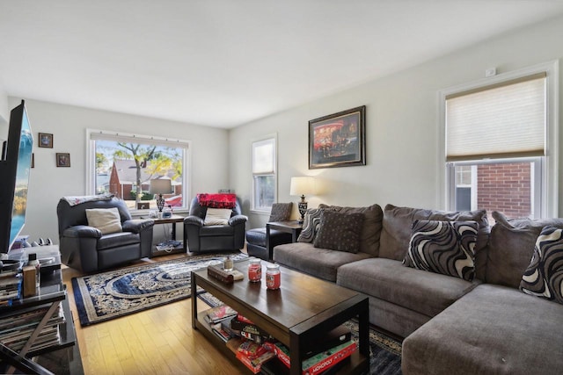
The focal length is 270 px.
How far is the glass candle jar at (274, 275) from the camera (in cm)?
169.9
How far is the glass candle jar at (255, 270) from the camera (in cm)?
184.6
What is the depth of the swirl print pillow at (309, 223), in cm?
313.7
